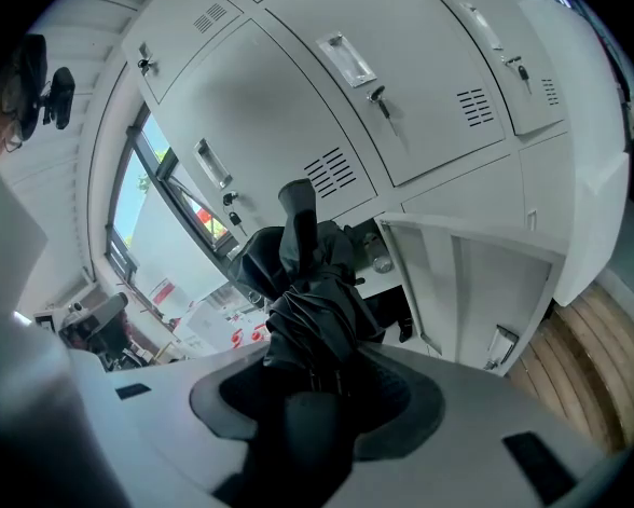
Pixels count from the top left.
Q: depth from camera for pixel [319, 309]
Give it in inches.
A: Roughly 3.7 inches
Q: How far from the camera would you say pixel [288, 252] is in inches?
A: Roughly 4.6 inches
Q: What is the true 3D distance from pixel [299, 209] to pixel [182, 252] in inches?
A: Roughly 74.6 inches
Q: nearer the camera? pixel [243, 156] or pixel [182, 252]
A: Pixel [243, 156]
